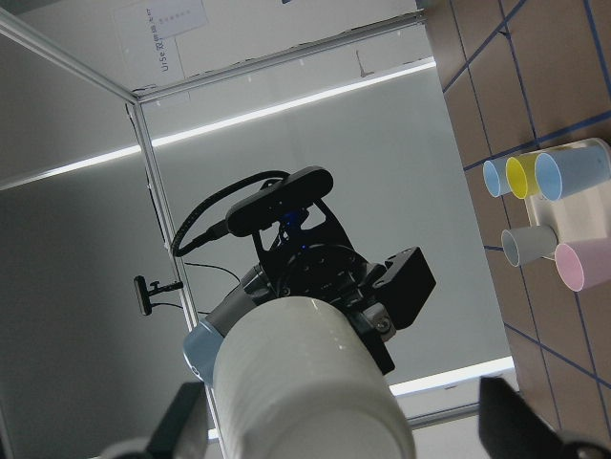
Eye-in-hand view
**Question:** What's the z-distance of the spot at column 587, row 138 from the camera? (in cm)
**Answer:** 69.4 cm.

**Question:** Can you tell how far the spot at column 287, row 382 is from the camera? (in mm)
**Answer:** 143 mm.

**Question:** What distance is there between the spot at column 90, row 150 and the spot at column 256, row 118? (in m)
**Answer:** 0.981 m.

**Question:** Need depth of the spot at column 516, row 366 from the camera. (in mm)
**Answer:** 1314 mm.

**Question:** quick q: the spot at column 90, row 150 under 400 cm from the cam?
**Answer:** Yes.

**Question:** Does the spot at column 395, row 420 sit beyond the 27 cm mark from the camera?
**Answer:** No.

